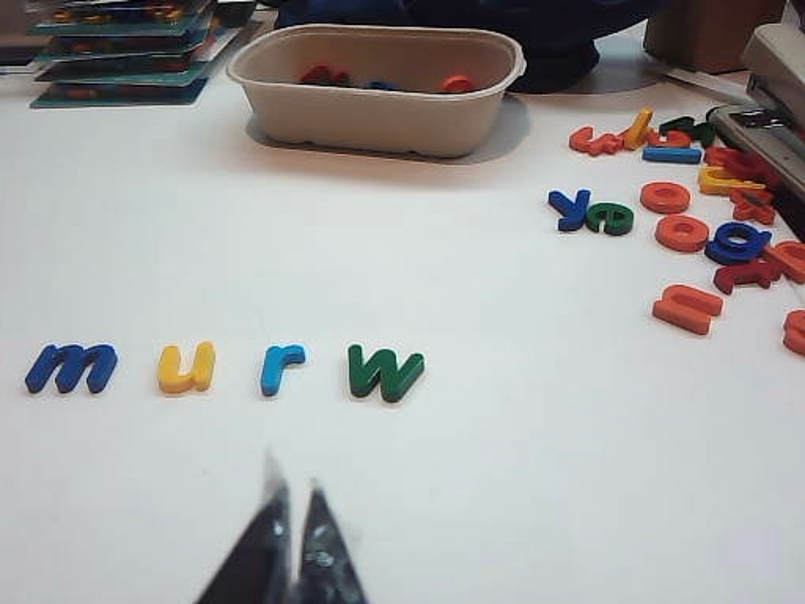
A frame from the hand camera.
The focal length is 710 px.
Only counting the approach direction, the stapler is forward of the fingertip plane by 31.0 centimeters.
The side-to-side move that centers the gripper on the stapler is 24.1 centimeters to the right.
